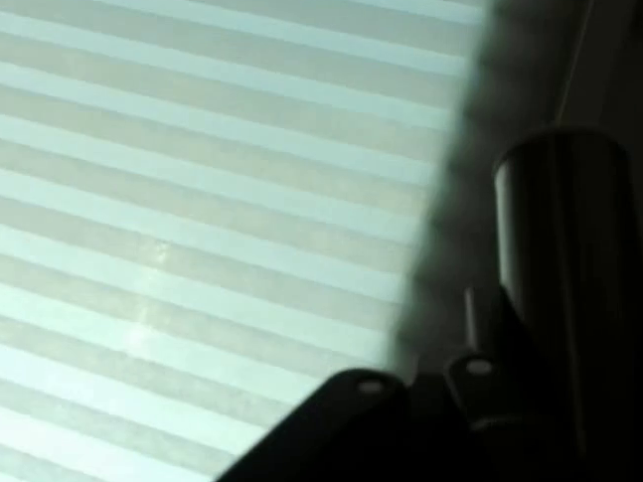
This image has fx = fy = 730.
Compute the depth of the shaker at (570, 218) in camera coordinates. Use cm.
14.6 centimetres
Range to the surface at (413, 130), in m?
0.673 metres
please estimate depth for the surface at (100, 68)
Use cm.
76.7 centimetres
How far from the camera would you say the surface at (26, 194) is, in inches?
29.9 inches
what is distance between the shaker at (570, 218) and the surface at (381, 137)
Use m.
0.541 metres
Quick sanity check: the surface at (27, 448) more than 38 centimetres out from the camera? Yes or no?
yes
